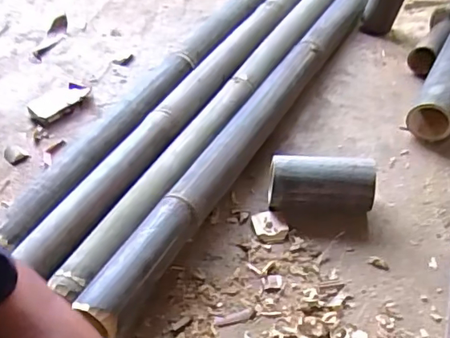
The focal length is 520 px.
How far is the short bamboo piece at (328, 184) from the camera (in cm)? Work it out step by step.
Opposite edges: (269, 184), (376, 188)
Real size ≈ 15.8 cm
Apparent size = √((376 − 269)² + (188 − 184)²) = 107 px
Depth = focal length × real size / apparent size = 520 × 15.8 / 107 = 76.8 cm
